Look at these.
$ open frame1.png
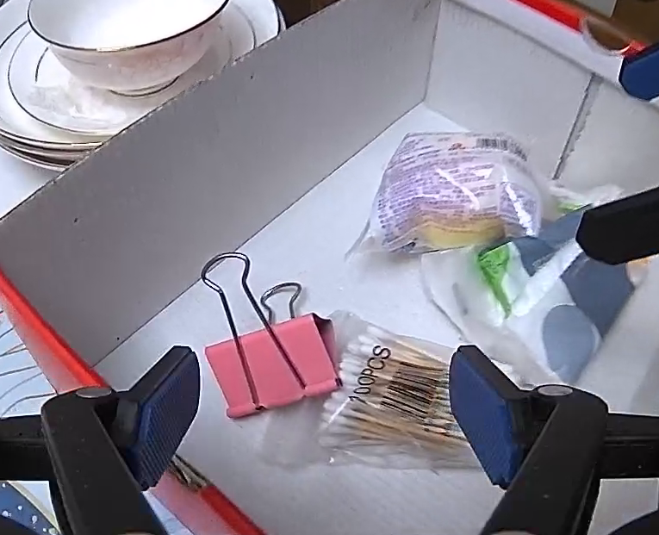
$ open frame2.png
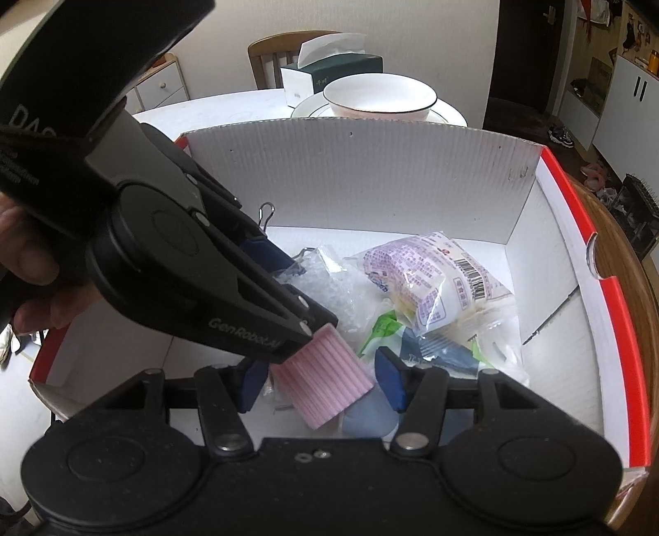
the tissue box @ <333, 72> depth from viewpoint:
0.378 m.
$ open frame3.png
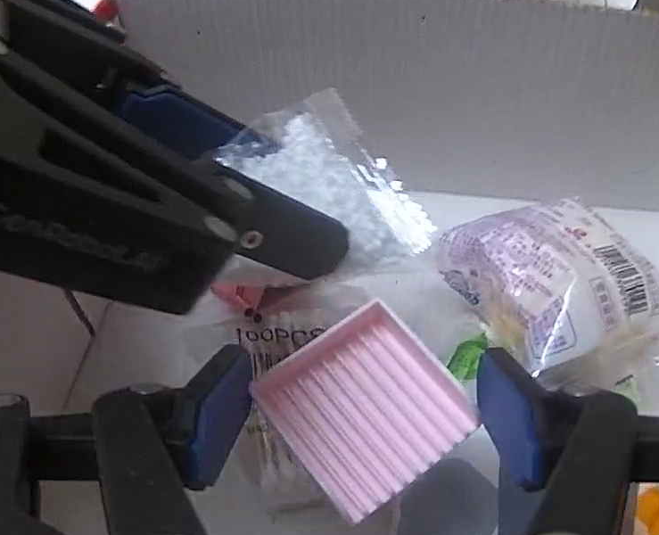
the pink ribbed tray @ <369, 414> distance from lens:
0.153 m.
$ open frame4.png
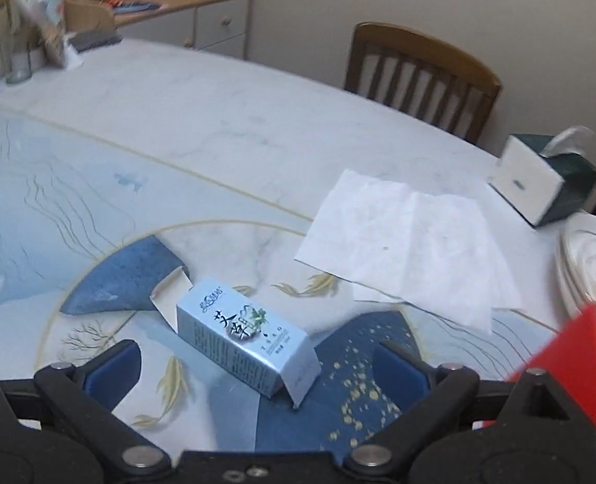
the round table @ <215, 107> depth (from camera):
0.451 m.
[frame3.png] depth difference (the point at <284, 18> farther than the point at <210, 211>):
0.122 m.
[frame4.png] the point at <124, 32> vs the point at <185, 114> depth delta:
0.243 m.
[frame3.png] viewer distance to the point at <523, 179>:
0.298 m.
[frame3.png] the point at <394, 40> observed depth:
0.253 m.
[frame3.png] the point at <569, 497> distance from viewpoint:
0.066 m.
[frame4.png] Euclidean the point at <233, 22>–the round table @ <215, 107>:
0.798 m.
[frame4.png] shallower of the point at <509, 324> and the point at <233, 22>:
The point at <509, 324>.
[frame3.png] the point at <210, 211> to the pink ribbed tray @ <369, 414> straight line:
0.060 m.
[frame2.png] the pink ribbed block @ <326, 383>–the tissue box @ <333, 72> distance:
0.428 m.
